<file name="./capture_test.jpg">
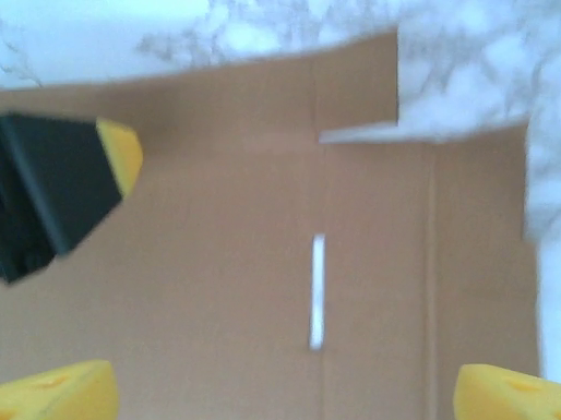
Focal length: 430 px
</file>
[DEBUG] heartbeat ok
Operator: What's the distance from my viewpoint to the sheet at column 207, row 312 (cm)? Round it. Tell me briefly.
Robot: Looks like 24 centimetres.
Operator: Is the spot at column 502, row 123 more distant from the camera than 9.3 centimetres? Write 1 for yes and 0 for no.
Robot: 1
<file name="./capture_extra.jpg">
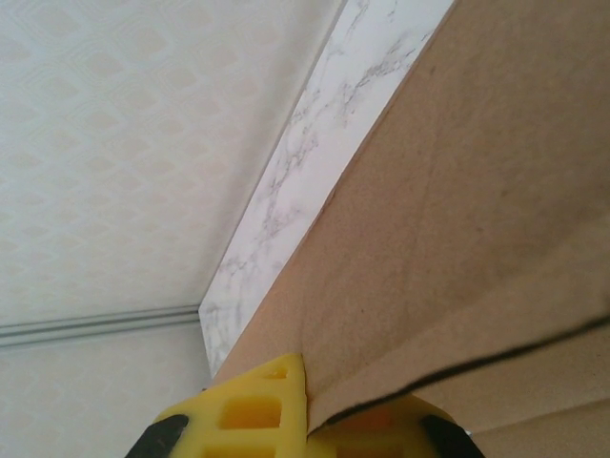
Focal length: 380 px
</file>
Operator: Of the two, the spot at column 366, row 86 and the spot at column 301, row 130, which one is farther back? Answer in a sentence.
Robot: The spot at column 301, row 130 is deeper.
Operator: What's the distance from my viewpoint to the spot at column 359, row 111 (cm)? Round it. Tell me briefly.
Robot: Maybe 33 centimetres.
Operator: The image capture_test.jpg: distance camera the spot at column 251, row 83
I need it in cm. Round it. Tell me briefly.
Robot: 25 centimetres, roughly.
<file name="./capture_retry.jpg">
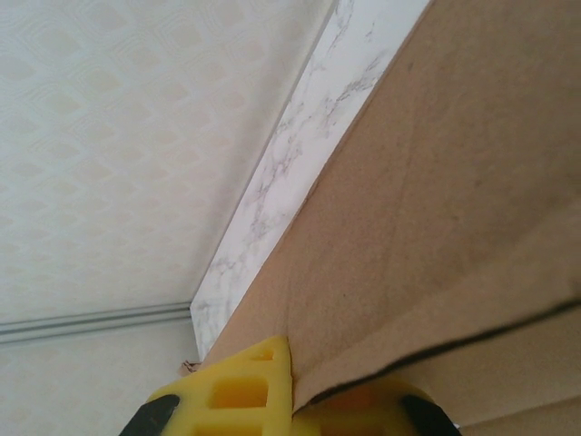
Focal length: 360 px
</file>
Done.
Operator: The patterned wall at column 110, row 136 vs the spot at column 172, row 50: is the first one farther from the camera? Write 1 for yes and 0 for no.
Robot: 1
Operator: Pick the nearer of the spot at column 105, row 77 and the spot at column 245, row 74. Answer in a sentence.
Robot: The spot at column 105, row 77 is the nearer one.
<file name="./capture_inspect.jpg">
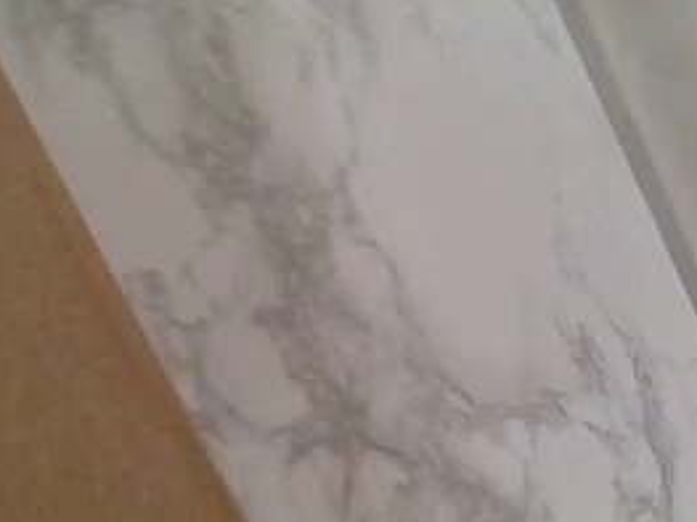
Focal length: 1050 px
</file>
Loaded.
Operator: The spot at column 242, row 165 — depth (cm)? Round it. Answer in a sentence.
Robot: I'd say 29 centimetres.
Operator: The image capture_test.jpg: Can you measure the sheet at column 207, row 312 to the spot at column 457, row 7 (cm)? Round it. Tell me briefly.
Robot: approx 21 centimetres
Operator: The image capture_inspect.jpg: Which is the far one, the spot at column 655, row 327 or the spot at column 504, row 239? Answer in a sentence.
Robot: It's the spot at column 655, row 327.
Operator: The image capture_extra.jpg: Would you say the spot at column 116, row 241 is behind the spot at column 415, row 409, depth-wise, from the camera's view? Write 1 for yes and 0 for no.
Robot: 1
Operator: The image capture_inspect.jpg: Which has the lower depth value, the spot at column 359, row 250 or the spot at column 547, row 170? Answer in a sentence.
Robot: The spot at column 359, row 250 is nearer the lens.
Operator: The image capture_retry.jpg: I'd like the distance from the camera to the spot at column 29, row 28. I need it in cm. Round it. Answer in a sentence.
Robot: I'd say 30 centimetres.
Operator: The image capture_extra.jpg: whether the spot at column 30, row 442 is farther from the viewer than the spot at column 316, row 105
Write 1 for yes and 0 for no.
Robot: 1
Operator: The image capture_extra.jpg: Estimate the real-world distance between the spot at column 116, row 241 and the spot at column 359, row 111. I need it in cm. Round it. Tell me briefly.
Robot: roughly 42 centimetres
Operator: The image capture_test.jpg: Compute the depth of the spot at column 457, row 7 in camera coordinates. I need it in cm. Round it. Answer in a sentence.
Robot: I'd estimate 22 centimetres.
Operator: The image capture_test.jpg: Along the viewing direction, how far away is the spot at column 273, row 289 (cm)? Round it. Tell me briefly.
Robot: Roughly 23 centimetres.
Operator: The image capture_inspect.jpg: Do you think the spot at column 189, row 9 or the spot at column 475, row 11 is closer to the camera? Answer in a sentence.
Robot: The spot at column 189, row 9 sits closer.
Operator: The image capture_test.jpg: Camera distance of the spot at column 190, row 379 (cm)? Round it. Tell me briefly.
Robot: Approximately 24 centimetres.
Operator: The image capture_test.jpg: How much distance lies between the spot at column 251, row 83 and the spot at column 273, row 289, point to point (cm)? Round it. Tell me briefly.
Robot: About 12 centimetres, straight-line.
